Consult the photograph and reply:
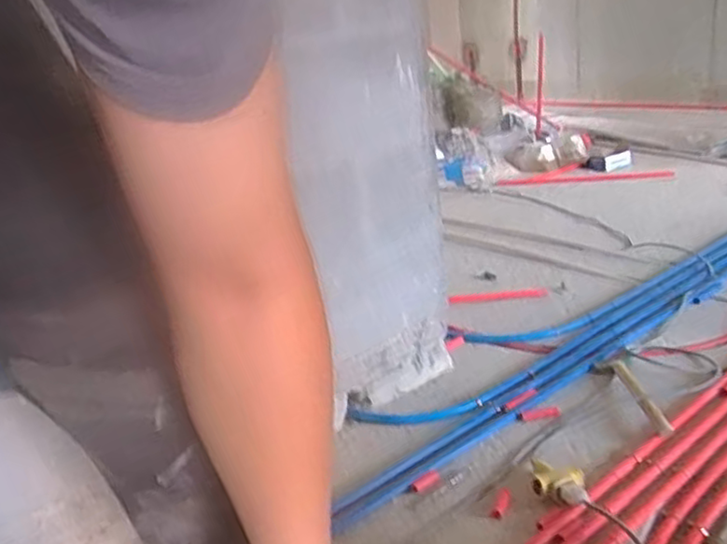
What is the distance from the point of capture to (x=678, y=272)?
2001 mm

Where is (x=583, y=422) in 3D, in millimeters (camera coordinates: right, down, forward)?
(446, 304, 1324)

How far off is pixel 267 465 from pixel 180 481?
0.411ft

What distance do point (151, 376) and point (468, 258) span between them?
2.010 m

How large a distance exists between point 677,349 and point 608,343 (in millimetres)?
156

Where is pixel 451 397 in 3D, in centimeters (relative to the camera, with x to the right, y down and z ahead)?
(20.0, 28.7, 150.4)

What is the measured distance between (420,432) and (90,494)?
634 mm

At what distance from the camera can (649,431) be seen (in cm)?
126.0

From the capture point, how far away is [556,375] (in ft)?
4.914

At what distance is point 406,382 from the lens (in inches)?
59.88

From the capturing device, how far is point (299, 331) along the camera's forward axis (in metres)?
0.368

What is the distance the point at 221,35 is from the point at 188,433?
0.956 ft

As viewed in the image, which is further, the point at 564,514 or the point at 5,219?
the point at 564,514

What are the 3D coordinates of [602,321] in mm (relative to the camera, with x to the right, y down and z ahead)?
(643, 133, 1771)

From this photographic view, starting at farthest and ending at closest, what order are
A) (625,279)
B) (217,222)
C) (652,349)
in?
1. (625,279)
2. (652,349)
3. (217,222)

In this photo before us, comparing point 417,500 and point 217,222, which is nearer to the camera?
point 217,222

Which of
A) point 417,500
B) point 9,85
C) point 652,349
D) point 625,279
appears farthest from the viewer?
point 625,279

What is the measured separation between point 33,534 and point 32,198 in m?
0.844

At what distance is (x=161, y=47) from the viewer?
246 mm

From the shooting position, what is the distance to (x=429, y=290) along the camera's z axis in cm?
148.7

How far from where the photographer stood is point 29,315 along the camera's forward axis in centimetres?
42.0

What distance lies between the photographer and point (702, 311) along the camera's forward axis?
173.8 centimetres

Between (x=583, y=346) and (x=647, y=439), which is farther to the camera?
(x=583, y=346)
